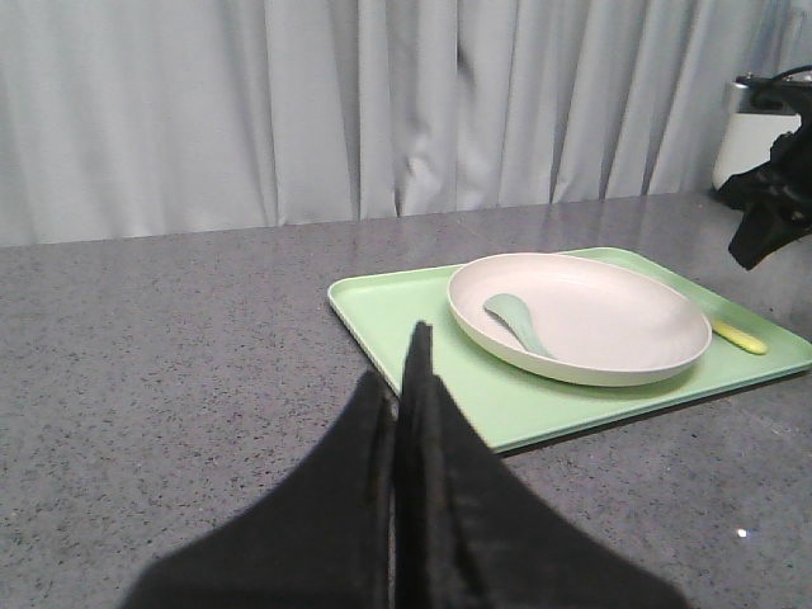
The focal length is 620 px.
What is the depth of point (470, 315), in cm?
55.4
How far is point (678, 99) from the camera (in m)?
0.97
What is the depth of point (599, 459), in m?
0.41
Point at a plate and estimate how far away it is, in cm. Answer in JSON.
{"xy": [615, 329], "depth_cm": 56.7}
